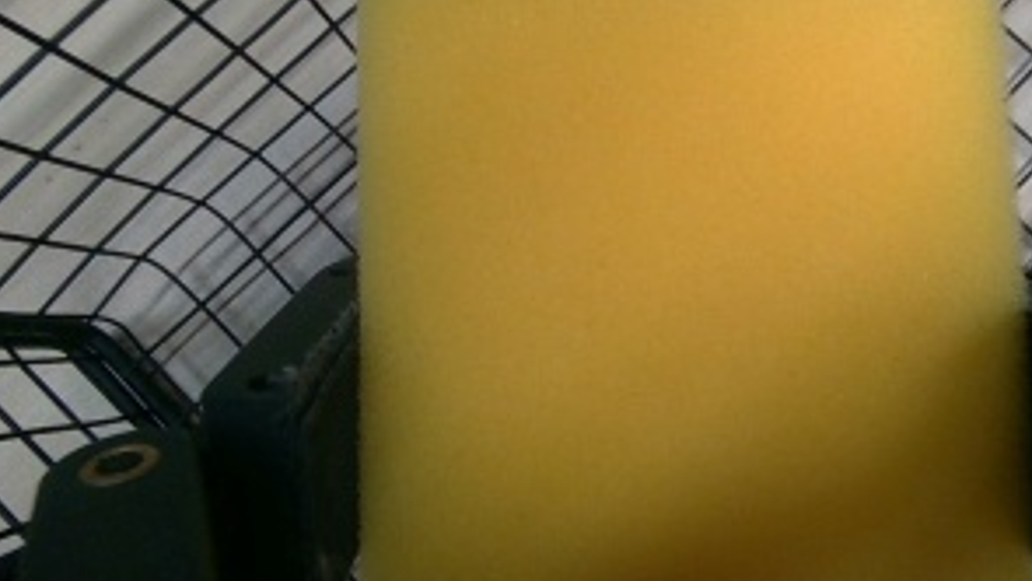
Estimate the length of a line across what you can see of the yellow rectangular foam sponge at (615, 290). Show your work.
Actual size ≈ 6.8 cm
Endpoints: (362, 290), (1019, 290)
Size in the image = 1019 − 362 = 657 px
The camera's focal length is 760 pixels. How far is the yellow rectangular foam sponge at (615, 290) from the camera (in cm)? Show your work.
Depth = focal length × actual size / size in the image = 760 × 6.8 / 657 = 7.9 cm
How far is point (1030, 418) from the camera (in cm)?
7.8
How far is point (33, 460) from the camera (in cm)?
13.6
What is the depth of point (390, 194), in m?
0.08
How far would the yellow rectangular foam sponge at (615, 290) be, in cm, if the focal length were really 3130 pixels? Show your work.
Depth = focal length × actual size / size in the image = 3130 × 6.8 / 657 = 32.4 cm
